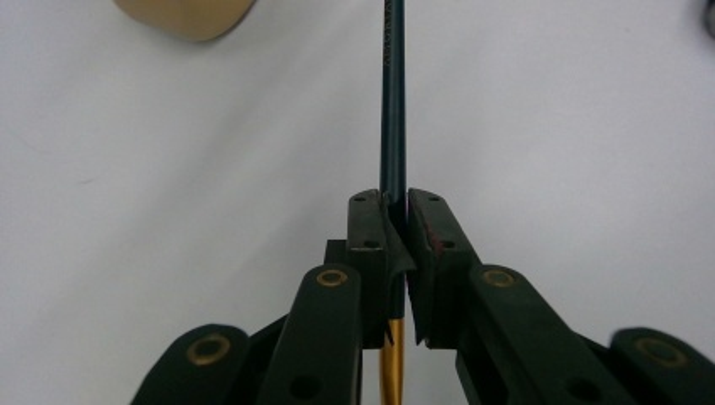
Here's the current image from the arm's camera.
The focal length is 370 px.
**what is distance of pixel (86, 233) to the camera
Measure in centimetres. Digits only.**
16.4

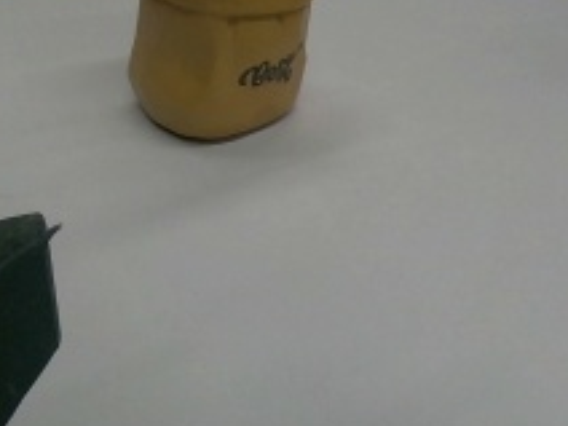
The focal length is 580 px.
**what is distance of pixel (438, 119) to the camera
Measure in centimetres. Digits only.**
31.5

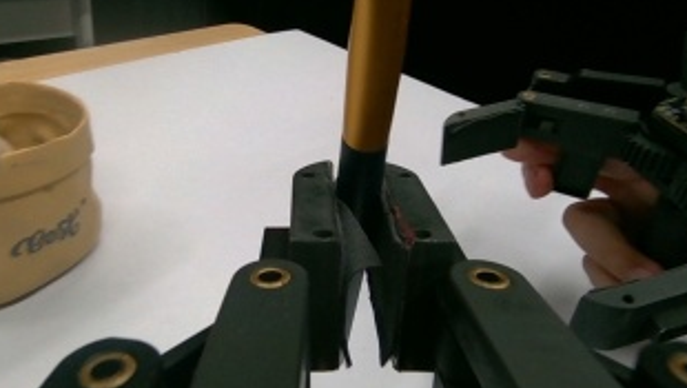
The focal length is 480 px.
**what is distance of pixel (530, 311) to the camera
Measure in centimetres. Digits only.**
6.6

